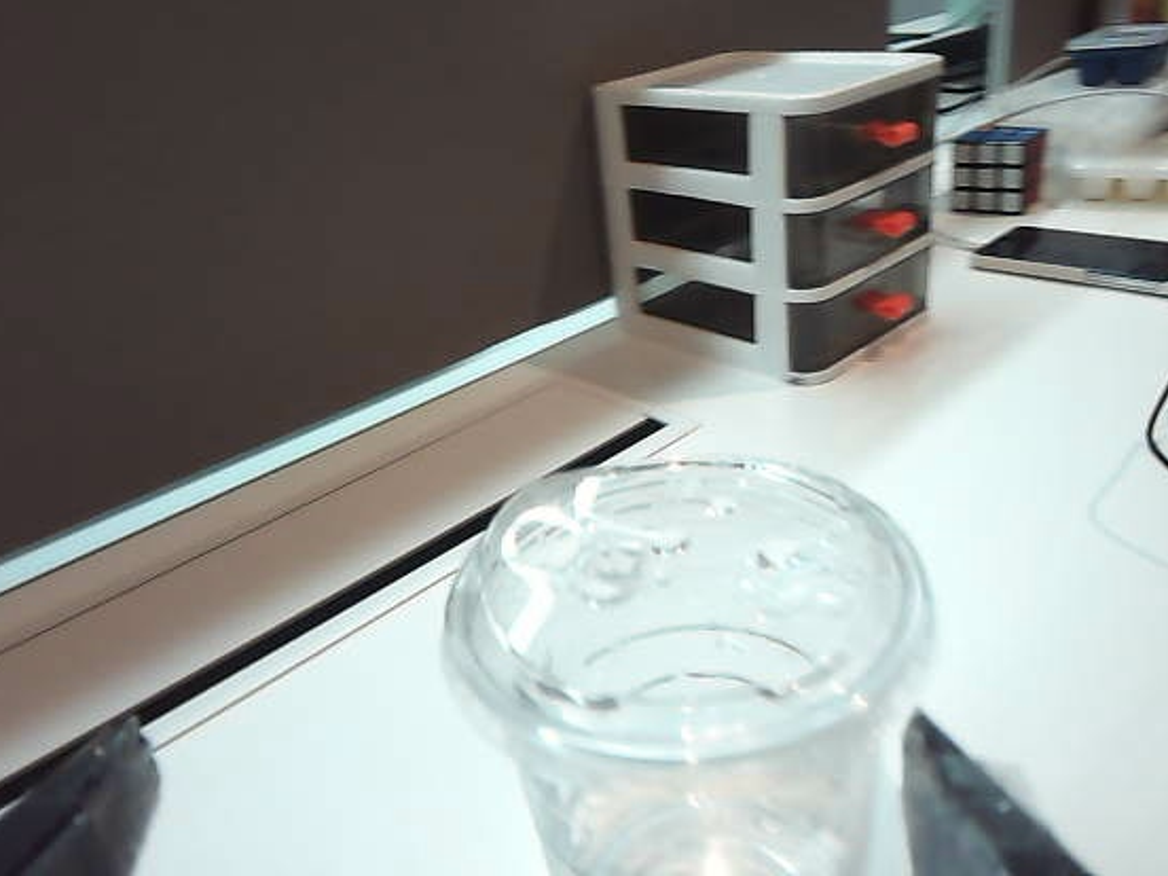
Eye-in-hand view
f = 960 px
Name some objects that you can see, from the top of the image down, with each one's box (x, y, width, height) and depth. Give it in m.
- white drawer organizer: [595, 53, 347, 330], 0.503 m
- rubik's cube: [950, 125, 97, 89], 0.754 m

